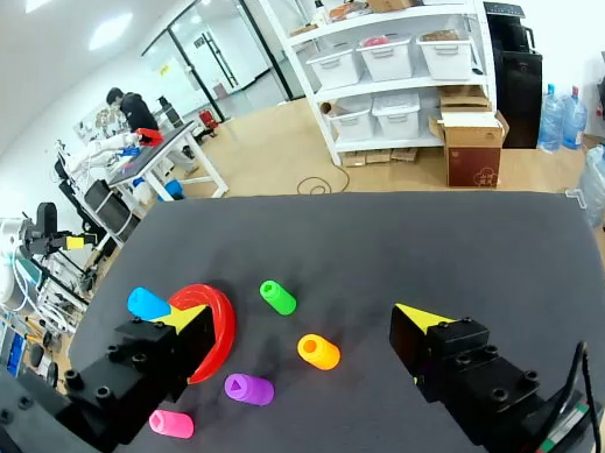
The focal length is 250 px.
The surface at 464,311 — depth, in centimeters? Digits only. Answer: 22.2
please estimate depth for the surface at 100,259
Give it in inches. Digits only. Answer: 106.0
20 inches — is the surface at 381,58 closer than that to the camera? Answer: nope
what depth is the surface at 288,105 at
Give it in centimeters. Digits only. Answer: 346.6
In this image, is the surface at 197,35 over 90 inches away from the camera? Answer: yep
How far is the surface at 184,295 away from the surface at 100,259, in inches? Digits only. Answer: 142.2
